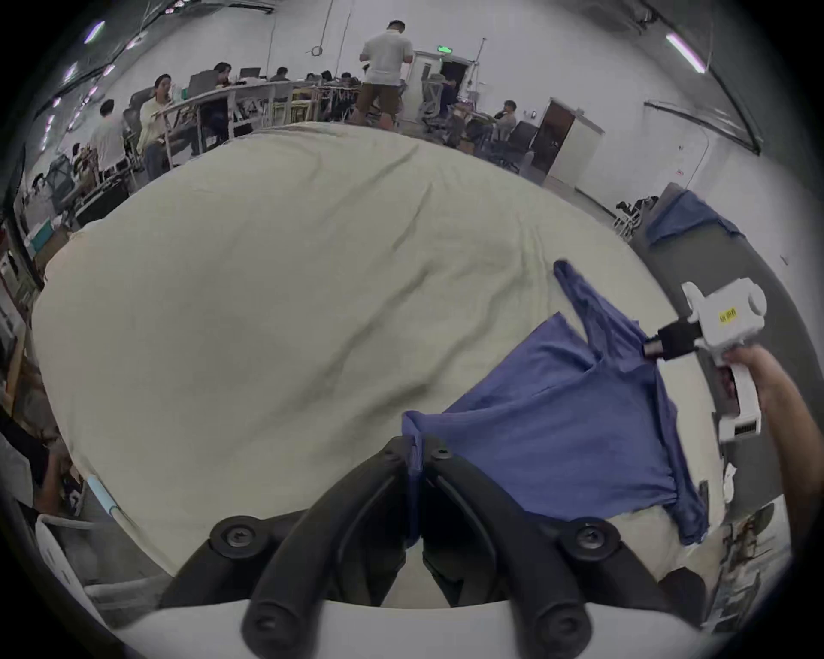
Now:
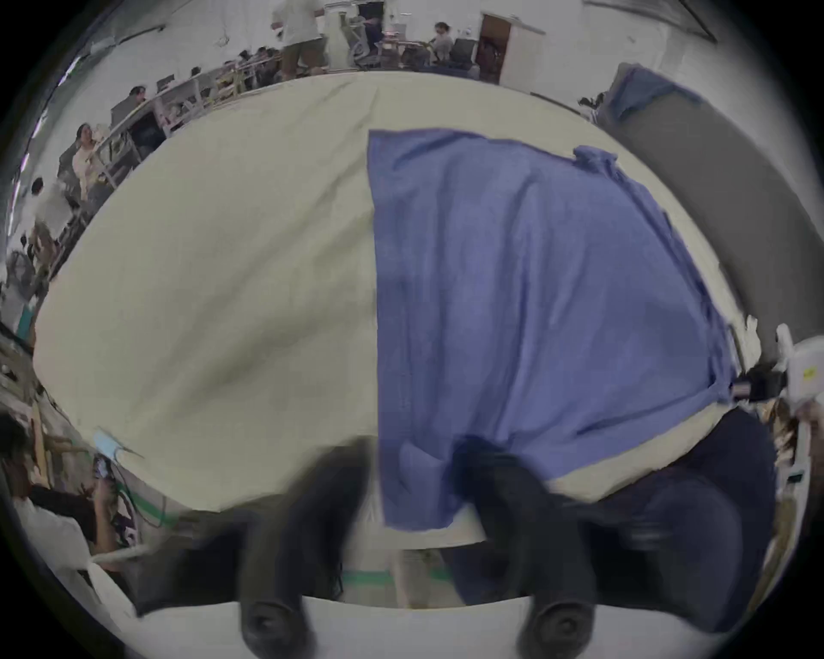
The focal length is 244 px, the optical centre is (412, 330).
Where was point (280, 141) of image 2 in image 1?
[312, 237]
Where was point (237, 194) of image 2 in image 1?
[252, 304]
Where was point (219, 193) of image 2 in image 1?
[236, 289]
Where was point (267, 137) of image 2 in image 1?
[302, 222]
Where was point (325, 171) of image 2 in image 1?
[343, 316]
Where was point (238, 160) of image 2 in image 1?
[265, 244]
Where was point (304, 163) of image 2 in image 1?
[325, 292]
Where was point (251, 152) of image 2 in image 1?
[281, 240]
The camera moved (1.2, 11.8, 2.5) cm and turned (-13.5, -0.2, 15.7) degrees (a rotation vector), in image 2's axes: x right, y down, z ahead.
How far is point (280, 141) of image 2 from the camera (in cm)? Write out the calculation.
In image 1: (312, 237)
Lens distortion: too large to triangulate
Depth by eye ≈ 25.1 cm
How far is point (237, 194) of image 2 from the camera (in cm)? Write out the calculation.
In image 1: (252, 304)
Lens distortion: too large to triangulate
Depth by eye ≈ 20.0 cm
